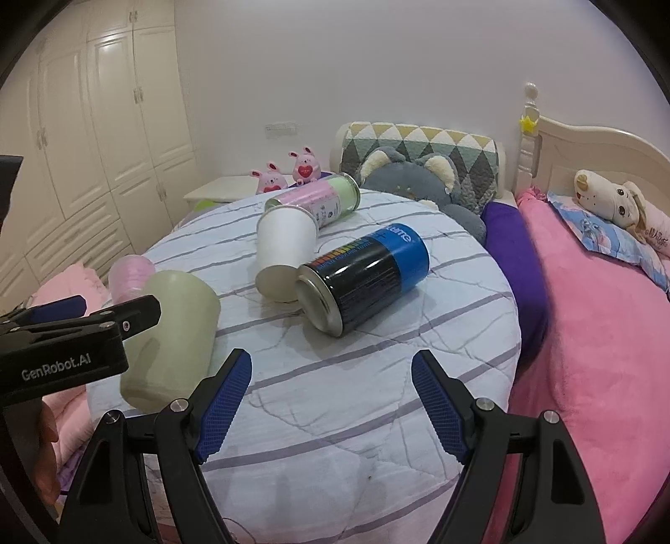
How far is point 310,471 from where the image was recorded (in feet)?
0.414

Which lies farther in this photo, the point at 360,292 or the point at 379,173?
the point at 379,173

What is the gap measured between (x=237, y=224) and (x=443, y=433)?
1.349ft

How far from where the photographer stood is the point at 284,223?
0.827 ft

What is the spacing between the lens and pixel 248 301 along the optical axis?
0.255 meters

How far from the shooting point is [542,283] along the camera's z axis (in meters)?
0.438

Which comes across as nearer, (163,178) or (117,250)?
(117,250)

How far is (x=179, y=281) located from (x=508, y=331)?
28.6cm

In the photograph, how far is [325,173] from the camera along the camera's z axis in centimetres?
101.7

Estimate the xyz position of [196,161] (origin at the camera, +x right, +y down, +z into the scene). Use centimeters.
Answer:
(-106.8, -99.9, 168.4)

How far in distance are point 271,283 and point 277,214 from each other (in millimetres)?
78

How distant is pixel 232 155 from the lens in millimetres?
1507

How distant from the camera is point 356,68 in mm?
855

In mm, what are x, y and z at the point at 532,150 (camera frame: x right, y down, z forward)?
(819, -554, 693)

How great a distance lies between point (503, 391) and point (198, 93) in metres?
2.110

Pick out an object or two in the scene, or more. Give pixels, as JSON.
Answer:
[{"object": "pink bed", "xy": [595, 335]}]

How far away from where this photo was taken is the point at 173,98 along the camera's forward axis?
127.3cm

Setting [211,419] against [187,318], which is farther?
[187,318]
